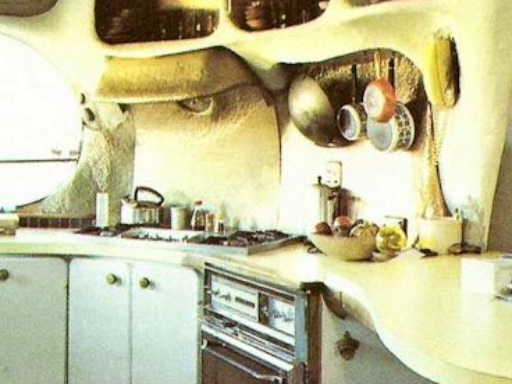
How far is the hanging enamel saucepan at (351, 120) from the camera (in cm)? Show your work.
Edge pixels: (352, 102), (352, 142)
Physical size ~ 16.6 cm
Size in the image = 142 - 102 = 40 px
Focal length ~ 810 px
Distance = focal length * physical size / size in the image = 810 * 16.6 / 40 = 336.2 cm
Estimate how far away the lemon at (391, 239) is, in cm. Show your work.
Edge pixels: (375, 240), (407, 240)
Physical size ~ 11.5 cm
Size in the image = 407 - 375 = 32 px
Distance = focal length * physical size / size in the image = 810 * 11.5 / 32 = 291.1 cm
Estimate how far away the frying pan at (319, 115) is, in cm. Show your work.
Edge pixels: (300, 75), (322, 146)
Physical size ~ 32.4 cm
Size in the image = sqrt((322 - 300)**2 + (146 - 75)**2) = 74 px
Distance = focal length * physical size / size in the image = 810 * 32.4 / 74 = 354.6 cm
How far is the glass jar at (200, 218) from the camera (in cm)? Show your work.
Edge pixels: (200, 200), (196, 231)
Physical size ~ 14.9 cm
Size in the image = sqrt((200 - 196)**2 + (231 - 200)**2) = 31 px
Distance = focal length * physical size / size in the image = 810 * 14.9 / 31 = 389.3 cm
